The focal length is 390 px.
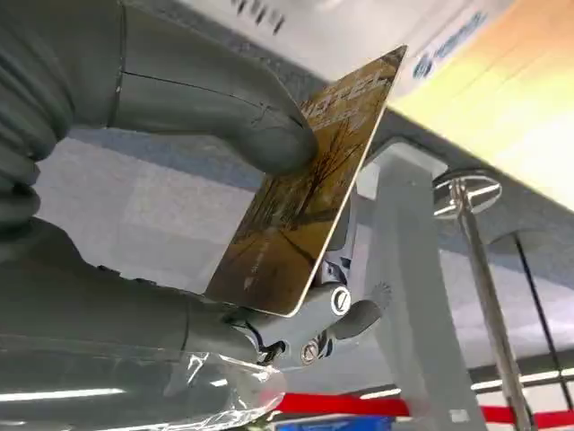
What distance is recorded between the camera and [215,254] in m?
2.16

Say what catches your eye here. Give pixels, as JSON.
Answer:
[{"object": "card", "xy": [307, 180]}]

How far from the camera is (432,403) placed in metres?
0.98

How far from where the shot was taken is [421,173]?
1.44m

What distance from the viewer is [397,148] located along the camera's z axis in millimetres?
1359

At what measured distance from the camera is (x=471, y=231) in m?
1.58
